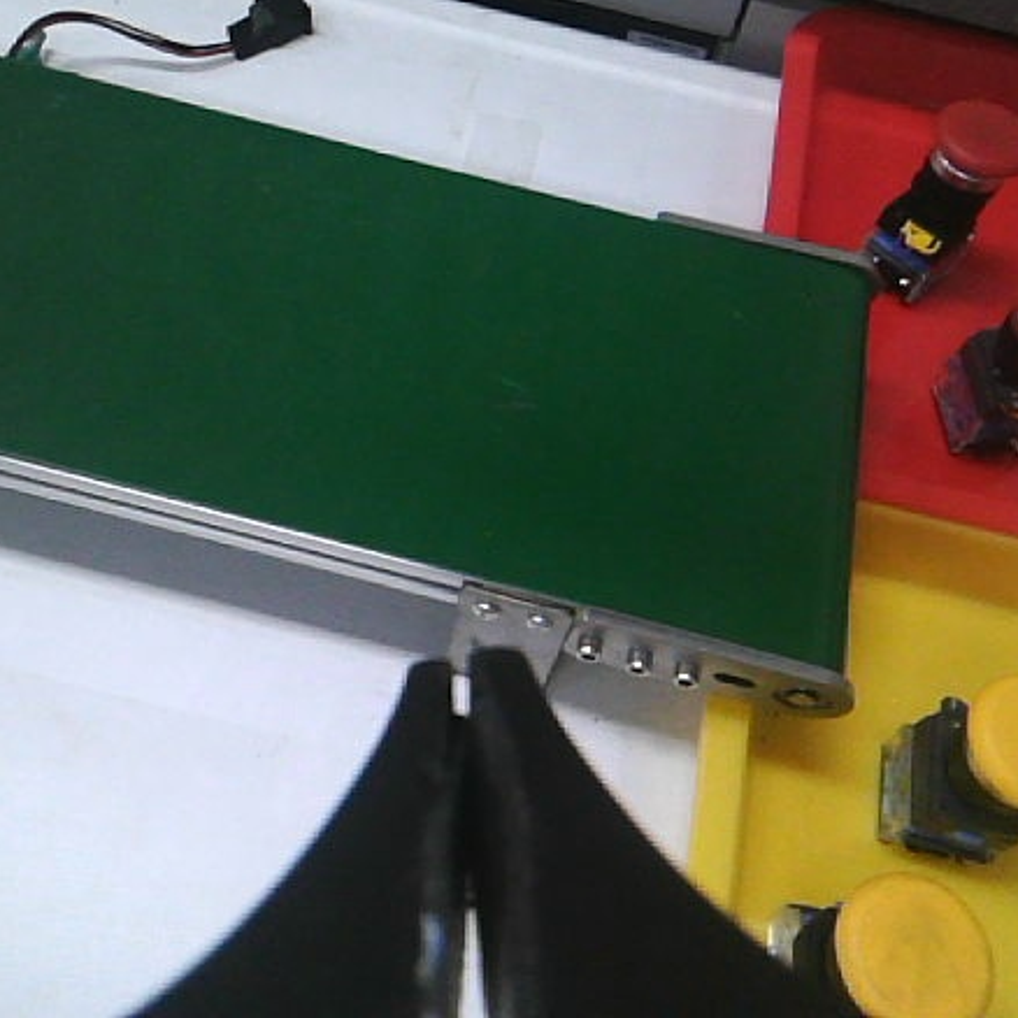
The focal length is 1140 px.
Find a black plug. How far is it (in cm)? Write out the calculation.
Pixel: (275, 19)
Edge pixels: (230, 39), (306, 4)
Span in pixels = sqrt((306 - 230)**2 + (39 - 4)**2) = 84 px
True span ~ 3.9 cm
Distance = focal length * true span / span in pixels = 1140 * 3.9 / 84 = 52.9 cm
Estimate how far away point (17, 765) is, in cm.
35.4
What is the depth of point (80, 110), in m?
0.400
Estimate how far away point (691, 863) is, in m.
0.332
